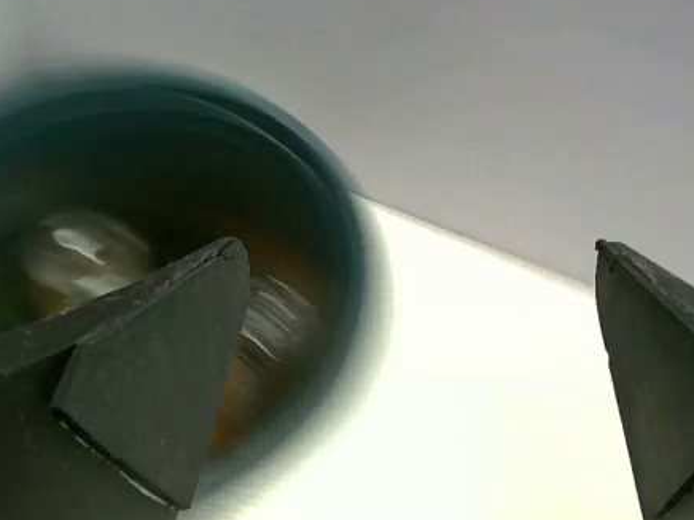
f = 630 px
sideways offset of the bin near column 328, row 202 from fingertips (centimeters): left 5.8
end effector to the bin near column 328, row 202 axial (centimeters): 12.8
